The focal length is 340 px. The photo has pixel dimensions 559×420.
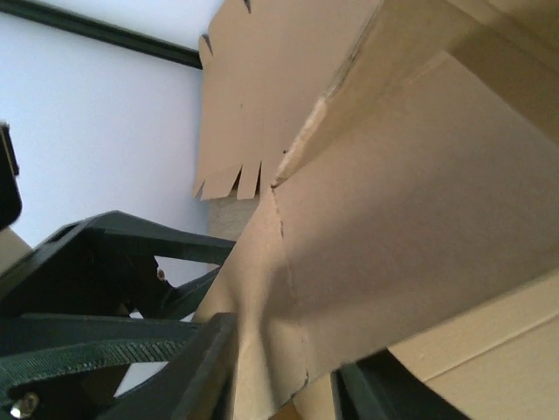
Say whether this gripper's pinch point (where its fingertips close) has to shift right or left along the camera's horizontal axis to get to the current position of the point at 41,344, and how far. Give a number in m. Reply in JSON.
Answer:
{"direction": "left", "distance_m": 0.071}

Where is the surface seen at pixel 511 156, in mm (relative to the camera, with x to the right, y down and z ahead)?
(45, -10, 65)

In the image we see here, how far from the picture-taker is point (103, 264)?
0.163 m

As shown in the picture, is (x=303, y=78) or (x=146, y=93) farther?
(x=146, y=93)

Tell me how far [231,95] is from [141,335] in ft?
1.909

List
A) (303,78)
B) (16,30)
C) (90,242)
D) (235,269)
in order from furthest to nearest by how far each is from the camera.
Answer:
(16,30)
(303,78)
(90,242)
(235,269)

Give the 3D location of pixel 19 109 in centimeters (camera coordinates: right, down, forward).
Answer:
(-47.3, -18.3, 61.8)

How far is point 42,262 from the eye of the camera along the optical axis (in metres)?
0.135

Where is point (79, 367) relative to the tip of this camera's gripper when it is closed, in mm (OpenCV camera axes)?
(-62, 13, 7)

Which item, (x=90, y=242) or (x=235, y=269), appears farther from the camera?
(x=90, y=242)

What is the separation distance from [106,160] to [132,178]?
6.0 centimetres

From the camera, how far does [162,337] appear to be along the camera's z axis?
10.3 cm

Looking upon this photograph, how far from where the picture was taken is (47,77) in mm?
648

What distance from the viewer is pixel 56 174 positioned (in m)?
0.634

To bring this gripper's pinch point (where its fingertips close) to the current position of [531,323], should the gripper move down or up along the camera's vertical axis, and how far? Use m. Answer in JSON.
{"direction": "down", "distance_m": 0.032}

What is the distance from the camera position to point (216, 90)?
697mm

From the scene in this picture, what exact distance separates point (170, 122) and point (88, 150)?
0.599 feet

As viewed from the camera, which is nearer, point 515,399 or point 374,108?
point 374,108

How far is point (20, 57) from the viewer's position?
24.77 inches

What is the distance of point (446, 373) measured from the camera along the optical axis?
240 mm

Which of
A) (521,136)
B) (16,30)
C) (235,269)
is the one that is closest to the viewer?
(521,136)

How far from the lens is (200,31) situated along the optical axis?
28.66 inches

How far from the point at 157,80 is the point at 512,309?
774mm

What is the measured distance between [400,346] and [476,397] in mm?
64

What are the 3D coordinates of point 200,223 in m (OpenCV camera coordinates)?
(-0.173, 0.031, 0.764)

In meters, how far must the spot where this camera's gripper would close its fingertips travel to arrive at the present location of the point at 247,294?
0.021

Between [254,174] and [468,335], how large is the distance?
1.171 ft
